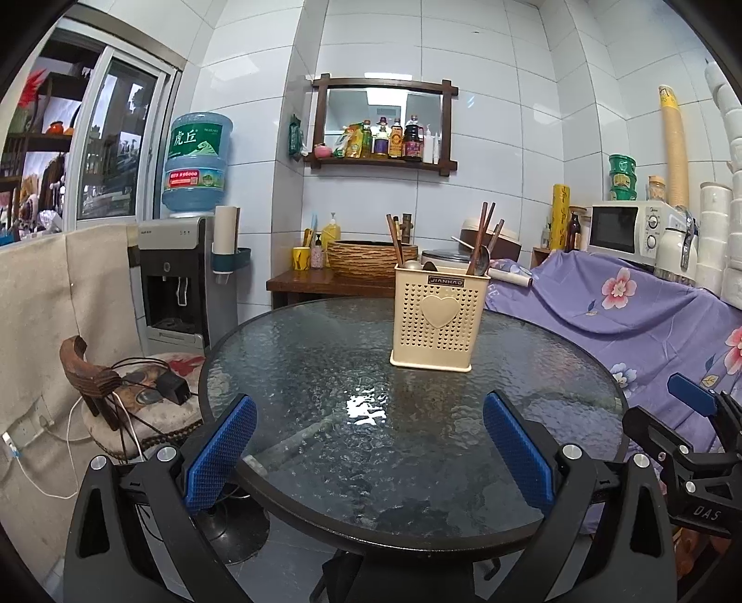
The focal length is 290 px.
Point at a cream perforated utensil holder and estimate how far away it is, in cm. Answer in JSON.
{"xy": [438, 319], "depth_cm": 42.0}
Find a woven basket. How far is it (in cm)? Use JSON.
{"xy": [371, 258], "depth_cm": 104.4}
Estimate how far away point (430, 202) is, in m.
1.381
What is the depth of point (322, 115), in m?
1.241
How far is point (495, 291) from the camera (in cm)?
102.4
